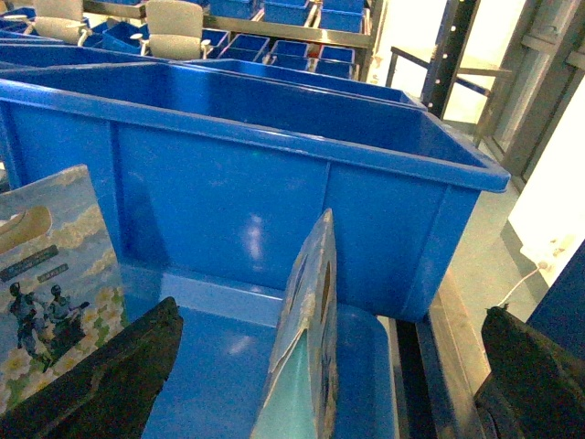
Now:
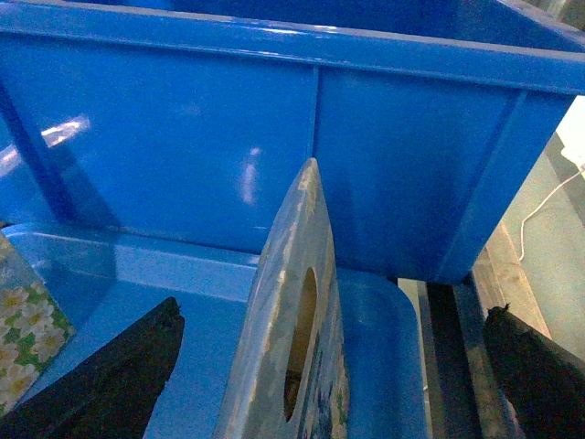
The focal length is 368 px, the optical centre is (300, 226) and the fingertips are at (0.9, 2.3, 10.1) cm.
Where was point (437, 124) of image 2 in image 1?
[401, 202]
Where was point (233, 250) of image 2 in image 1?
[242, 281]
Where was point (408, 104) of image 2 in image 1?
[384, 186]
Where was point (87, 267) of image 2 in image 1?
[140, 289]
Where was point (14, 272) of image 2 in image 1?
[112, 275]
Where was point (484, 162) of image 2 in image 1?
[430, 228]
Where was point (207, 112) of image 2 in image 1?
[243, 183]
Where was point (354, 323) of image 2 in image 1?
[343, 343]
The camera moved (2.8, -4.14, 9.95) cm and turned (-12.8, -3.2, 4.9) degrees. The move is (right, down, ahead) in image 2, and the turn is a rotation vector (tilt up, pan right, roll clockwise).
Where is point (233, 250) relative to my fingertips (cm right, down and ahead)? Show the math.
In image 1: (242, 281)
Lens distortion: small
Corrected for the turn = (242, 281) rotated by (12.8, 3.2, -4.9) degrees = (265, 202)
Parallax in y = 202 - 250 = -48 px
Pixels from centre = 202 - 226 = -24 px
Depth = (focal length * move down - pixels from centre * move ahead) / parallax = (368 * (-4.14) - (-24) * 9.95) / (-48) = (-1523.52 - (-238.8)) / (-48) = -1284.72 / (-48) = 26.8 cm
Right of the camera = (x - centre x) * depth / focal length = (233 - 300) * 26.8 / 368 = -4.9 cm
Down from the camera = (y - centre y) * depth / focal length = (250 - 226) * 26.8 / 368 = 1.7 cm
Offset = (right, down, depth) - fingertips = (-4.9, 1.7, 26.8) - (0.9, 2.3, 10.1) = (-5.8, -0.6, 16.7) cm
Between the fingers? no
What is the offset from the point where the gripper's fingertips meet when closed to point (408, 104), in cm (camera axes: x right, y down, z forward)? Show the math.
In image 1: (384, 186)
Lens distortion: small, but there's too little parallax to triangulate reliably
Depth ~ 17.8 cm
Right of the camera = (x - centre x) * depth / focal length = (408 - 300) * 17.8 / 368 = 5.2 cm
Down from the camera = (y - centre y) * depth / focal length = (104 - 226) * 17.8 / 368 = -5.9 cm
Offset = (right, down, depth) - fingertips = (5.2, -5.9, 17.8) - (0.9, 2.3, 10.1) = (4.3, -8.2, 7.7) cm
Between the fingers? no
